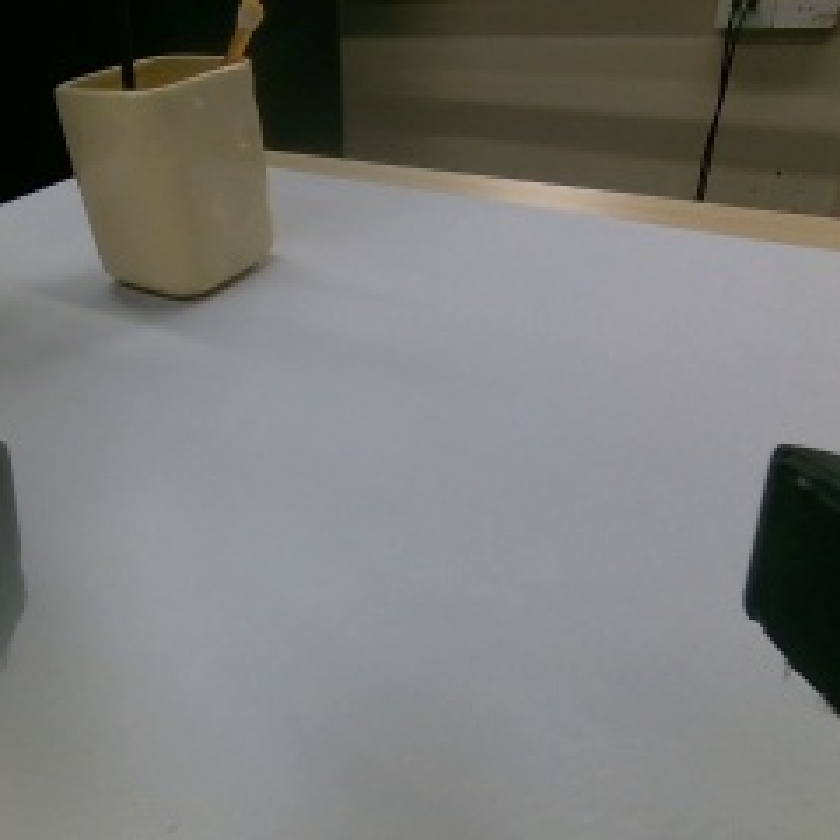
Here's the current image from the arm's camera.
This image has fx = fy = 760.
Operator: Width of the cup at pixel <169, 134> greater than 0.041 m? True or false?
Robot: True.
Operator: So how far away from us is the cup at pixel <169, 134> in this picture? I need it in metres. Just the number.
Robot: 0.363
